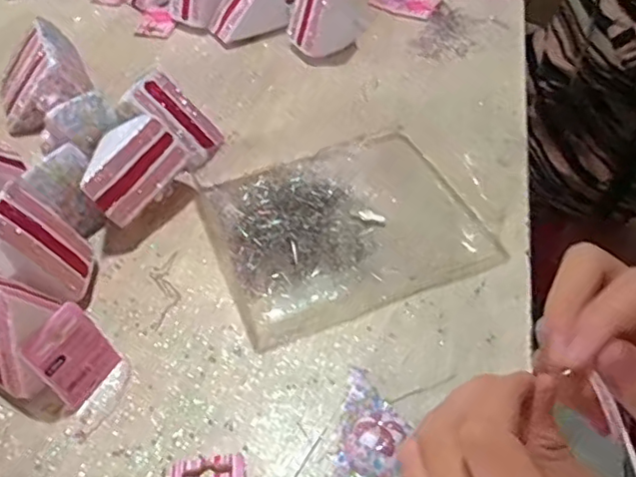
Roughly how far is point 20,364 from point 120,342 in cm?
6.8

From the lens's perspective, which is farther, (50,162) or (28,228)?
(50,162)

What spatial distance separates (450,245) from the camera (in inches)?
18.52

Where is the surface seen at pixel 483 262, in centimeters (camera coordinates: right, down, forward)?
(12.8, 1.9, 46.0)

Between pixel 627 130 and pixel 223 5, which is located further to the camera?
pixel 627 130

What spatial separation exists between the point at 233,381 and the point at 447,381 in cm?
14.3

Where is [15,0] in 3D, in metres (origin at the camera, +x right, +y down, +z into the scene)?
(-0.391, -0.307, 0.768)

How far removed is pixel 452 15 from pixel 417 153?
0.859 feet

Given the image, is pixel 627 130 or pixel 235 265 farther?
pixel 627 130

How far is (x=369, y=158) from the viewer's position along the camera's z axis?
0.54m

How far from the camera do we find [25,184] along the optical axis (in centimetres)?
44.5

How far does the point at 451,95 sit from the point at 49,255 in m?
0.41

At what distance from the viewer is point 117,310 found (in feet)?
1.44

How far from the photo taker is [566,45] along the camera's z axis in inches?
33.88

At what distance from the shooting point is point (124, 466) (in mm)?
360

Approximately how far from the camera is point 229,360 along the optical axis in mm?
410

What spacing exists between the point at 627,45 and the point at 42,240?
72.6 centimetres

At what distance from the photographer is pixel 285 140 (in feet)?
1.85

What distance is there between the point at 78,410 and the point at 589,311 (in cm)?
31.4

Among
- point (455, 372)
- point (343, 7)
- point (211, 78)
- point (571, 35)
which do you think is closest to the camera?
point (455, 372)

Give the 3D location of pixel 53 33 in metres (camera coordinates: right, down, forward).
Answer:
(-0.267, -0.207, 0.600)

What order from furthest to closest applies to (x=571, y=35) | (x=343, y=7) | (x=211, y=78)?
(x=571, y=35)
(x=343, y=7)
(x=211, y=78)

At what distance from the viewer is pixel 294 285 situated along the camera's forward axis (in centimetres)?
44.3
